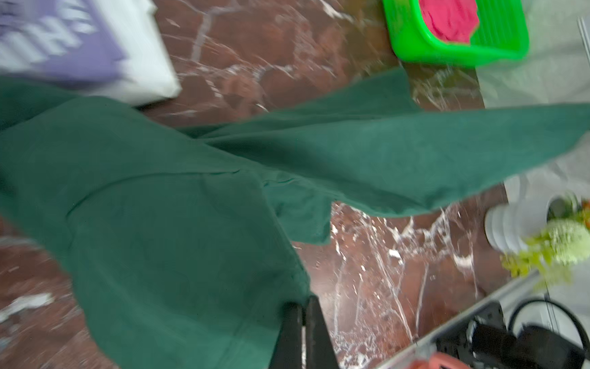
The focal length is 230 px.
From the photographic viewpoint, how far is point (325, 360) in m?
0.063

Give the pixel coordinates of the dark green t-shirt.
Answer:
(157, 207)

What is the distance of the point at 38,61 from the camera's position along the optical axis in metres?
0.236

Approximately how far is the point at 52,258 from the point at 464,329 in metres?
0.658

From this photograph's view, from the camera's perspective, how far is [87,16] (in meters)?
0.251

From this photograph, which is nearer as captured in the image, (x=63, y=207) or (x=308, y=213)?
(x=63, y=207)

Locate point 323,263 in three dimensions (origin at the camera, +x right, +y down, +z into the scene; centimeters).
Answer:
(4.7, 11.9, 36.7)

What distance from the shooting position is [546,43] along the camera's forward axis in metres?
0.501

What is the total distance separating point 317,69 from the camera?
410mm

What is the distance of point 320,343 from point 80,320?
321mm

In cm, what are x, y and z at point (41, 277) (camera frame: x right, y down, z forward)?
(-26.8, 9.2, 25.4)

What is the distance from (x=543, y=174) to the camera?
54.0 centimetres

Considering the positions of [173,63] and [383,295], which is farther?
[383,295]

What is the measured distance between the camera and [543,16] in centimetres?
50.1

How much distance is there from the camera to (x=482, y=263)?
500 mm

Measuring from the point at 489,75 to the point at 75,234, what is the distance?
86.4cm

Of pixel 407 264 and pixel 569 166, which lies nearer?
pixel 407 264

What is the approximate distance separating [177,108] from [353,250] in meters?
0.341
